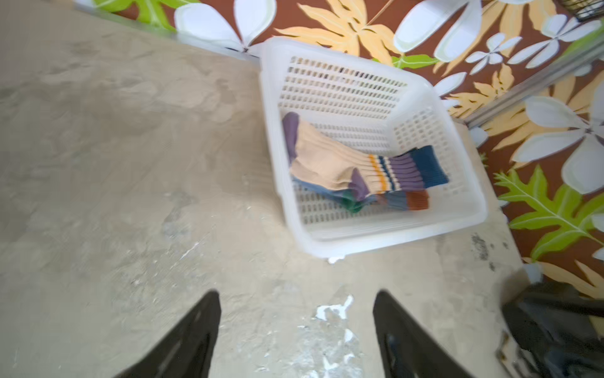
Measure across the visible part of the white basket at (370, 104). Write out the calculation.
True size ~ 26.6 cm
Edge pixels: (350, 55), (392, 244)
Apparent size = sqrt((392 - 350)**2 + (244 - 55)**2) = 194 px
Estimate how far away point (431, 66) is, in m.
0.492
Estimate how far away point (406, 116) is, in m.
0.441
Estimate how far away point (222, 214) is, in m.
0.275
